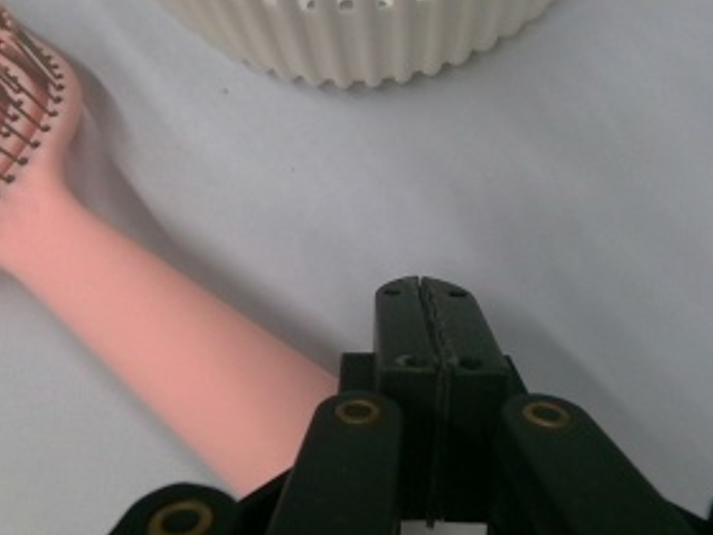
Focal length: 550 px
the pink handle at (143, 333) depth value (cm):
10.2
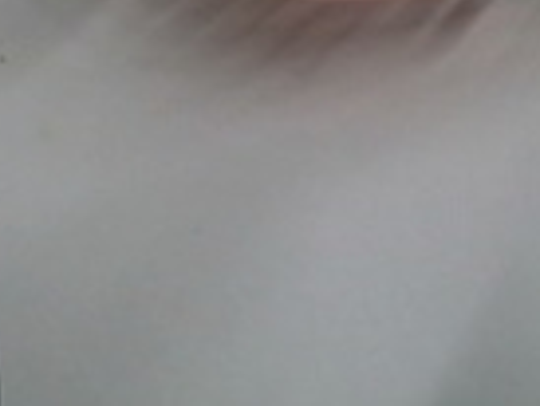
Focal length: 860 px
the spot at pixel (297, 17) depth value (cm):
21.6
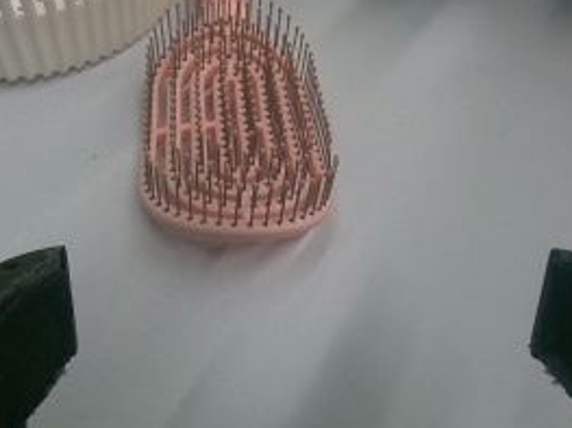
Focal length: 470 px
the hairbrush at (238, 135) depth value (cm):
18.3
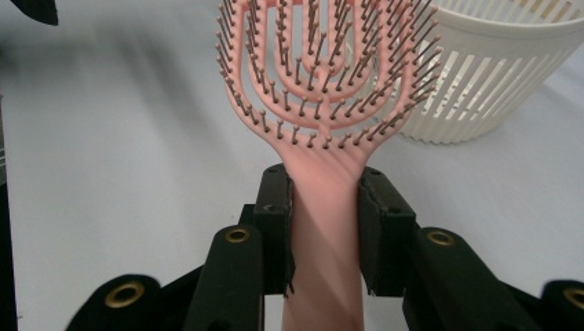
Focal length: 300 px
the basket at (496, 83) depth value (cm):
16.7
